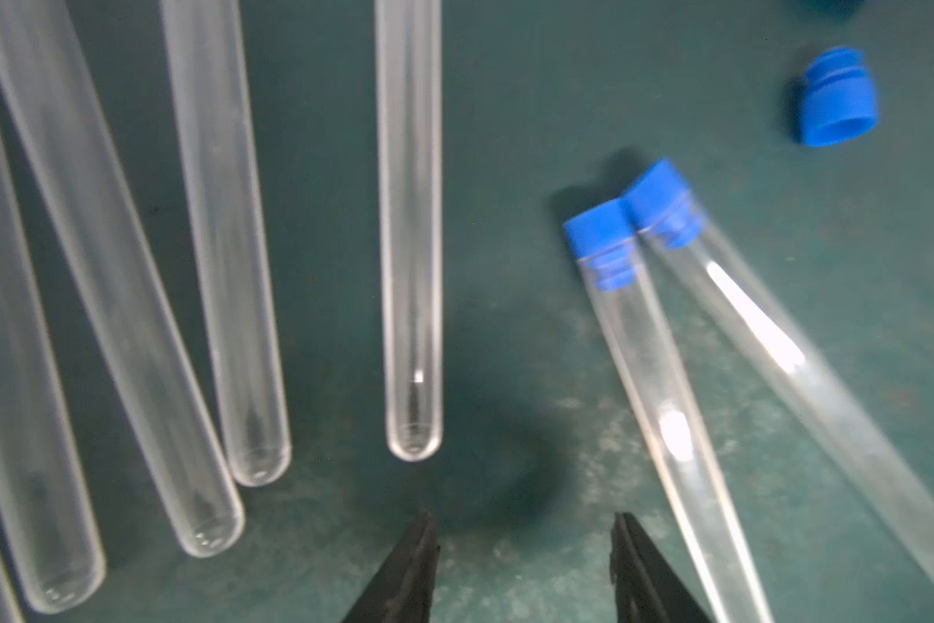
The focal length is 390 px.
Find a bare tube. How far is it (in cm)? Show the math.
Pixel: (422, 339)
Edges: (380, 222), (440, 222)
Size in pixels = 440 - 380 = 60 px
Physical size ~ 1.6 cm
Distance = focal length * physical size / size in pixels = 390 * 1.6 / 60 = 10.4 cm
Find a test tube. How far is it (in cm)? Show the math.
Pixel: (674, 225)
Edges: (789, 408), (834, 372)
Size in pixels = sqrt((834 - 789)**2 + (408 - 372)**2) = 58 px
Physical size ~ 1.7 cm
Distance = focal length * physical size / size in pixels = 390 * 1.7 / 58 = 11.4 cm
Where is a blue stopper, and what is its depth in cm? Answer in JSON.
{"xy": [840, 96], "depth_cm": 10.1}
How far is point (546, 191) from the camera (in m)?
0.107
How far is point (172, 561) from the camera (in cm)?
10.6
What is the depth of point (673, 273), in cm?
11.1
